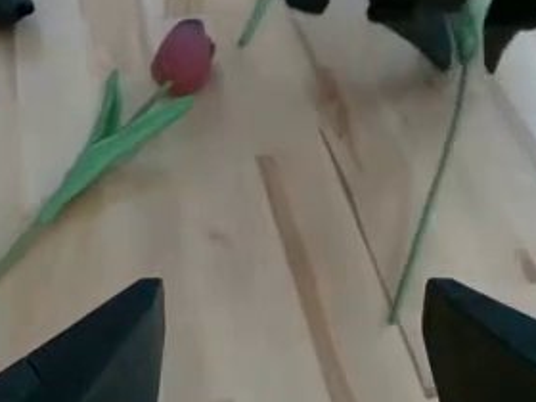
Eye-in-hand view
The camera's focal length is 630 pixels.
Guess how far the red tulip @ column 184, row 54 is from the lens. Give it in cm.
37

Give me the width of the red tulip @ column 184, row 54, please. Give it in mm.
32

